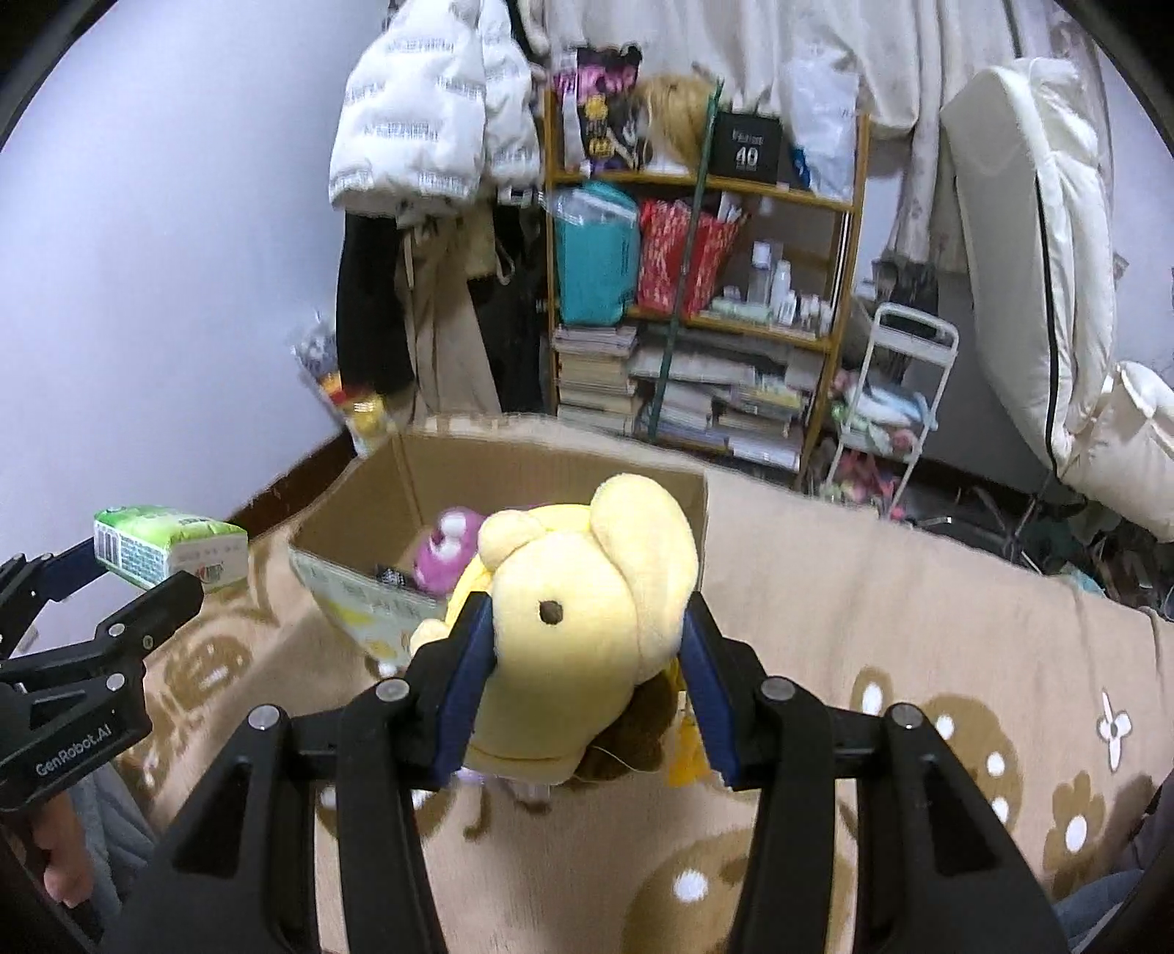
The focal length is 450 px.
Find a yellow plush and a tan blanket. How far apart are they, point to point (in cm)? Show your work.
Yellow plush: at (588, 588), depth ≈ 10.9 cm
Tan blanket: at (658, 856), depth ≈ 19.8 cm
Gap in the image plane ≈ 19.7 cm
Depth gap = 19.8 − 10.9 = 8.9 cm
Distance = √(gap in the image plane² + depth gap²) = √(19.7² + 8.9²) = 21.6 cm
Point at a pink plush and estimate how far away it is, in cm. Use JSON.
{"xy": [450, 548], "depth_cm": 31.1}
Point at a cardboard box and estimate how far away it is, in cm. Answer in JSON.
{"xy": [381, 508], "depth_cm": 33.5}
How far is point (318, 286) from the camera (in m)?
0.967
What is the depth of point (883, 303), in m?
0.649
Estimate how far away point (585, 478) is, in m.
0.321
